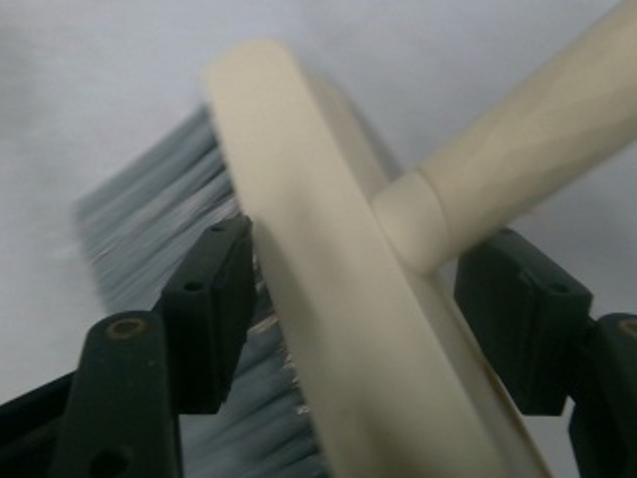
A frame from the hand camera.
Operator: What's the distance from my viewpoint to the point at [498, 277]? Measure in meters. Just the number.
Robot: 0.082
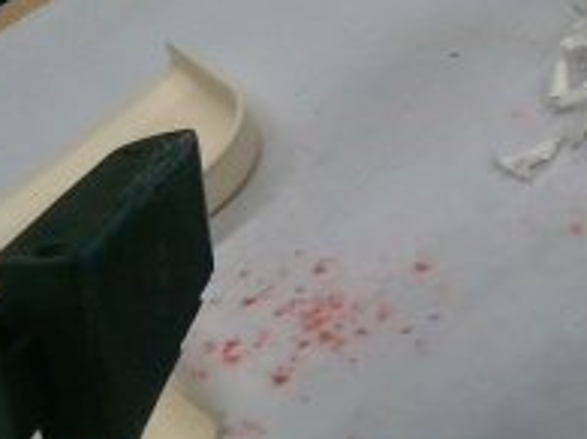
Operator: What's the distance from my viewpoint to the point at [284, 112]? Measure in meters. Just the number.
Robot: 0.262
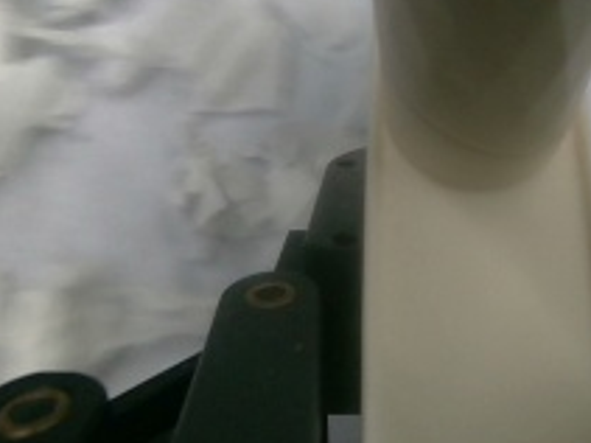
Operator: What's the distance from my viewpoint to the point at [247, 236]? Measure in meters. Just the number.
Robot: 0.142
